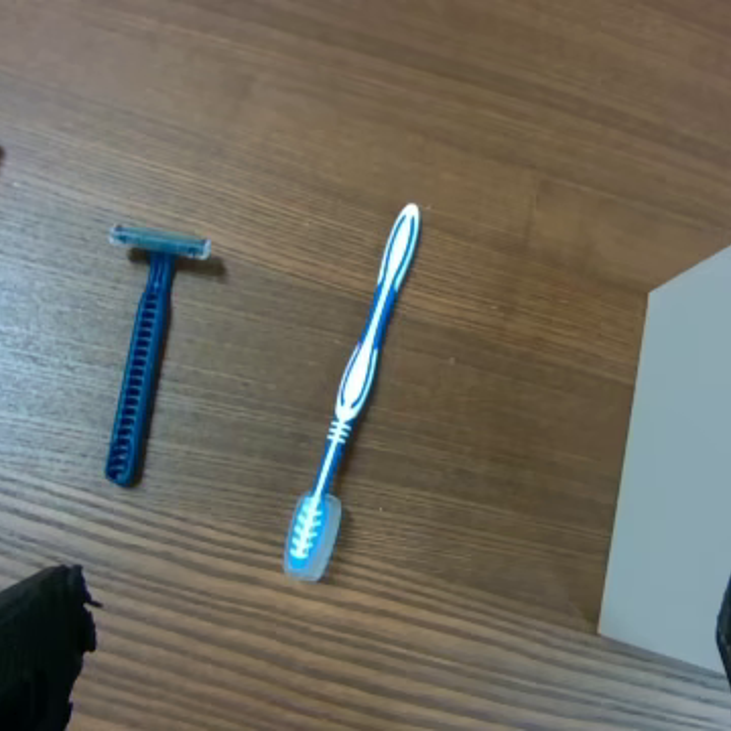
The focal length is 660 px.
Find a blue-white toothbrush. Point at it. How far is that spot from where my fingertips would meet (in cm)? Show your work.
Where the fingertips would meet: at (400, 601), depth ≈ 9.5 cm
Blue-white toothbrush: at (313, 528), depth ≈ 27.5 cm
Forward = object depth - fingertip depth = 27.5 - 9.5 = 18.0 cm
Right of the fingertips ≈ -3.8 cm
Down from the fingertips ≈ 3.3 cm
Straight-line distance = √(forward² + right² + down²) = √(18.0² + (-3.8)² + 3.3²) = 18.7 cm
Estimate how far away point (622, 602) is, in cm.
30.1
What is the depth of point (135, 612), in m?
0.272
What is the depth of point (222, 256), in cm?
31.5
